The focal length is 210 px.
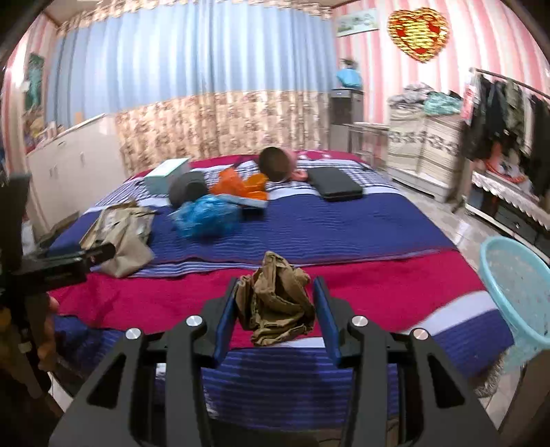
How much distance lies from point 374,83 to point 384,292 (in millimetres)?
2980

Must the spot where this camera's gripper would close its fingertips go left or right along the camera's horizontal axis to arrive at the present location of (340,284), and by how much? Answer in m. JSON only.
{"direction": "right", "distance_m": 0.059}

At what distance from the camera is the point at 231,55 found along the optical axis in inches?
73.06

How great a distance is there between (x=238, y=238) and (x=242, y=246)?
0.017 m

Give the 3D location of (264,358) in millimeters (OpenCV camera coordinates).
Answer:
(-8, 93, 128)

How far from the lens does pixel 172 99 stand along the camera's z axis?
1.836 metres

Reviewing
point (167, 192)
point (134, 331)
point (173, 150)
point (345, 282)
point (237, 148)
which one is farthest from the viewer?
point (237, 148)

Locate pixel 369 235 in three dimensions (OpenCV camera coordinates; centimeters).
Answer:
(11.8, 1.1, 24.9)

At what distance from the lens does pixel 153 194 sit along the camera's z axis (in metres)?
0.415

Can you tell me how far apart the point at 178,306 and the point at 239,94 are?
260.4 centimetres

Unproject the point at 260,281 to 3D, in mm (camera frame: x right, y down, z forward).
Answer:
(-8, 29, 108)

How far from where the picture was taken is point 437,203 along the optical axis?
1523 millimetres

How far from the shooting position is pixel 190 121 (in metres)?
2.058

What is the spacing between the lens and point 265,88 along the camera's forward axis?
2.261 meters

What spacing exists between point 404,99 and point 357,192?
6.276 feet

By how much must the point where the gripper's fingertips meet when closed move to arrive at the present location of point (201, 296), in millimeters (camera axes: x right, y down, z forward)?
(-73, 31, 58)

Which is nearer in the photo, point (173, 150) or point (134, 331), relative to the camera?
point (134, 331)

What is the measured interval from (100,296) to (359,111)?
303.1 cm

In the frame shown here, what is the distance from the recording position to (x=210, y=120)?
216.0cm

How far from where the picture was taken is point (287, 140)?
2.734 metres

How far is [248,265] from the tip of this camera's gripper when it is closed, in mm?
92

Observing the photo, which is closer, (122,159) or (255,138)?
(122,159)

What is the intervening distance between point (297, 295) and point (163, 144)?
2507mm

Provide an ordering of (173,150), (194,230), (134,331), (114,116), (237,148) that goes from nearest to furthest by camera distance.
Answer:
1. (134,331)
2. (194,230)
3. (114,116)
4. (173,150)
5. (237,148)

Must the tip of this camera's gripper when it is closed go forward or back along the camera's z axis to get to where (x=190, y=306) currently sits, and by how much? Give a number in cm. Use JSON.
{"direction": "forward", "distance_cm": 4.8}

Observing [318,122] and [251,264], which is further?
[318,122]

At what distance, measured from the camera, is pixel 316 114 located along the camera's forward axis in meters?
2.668
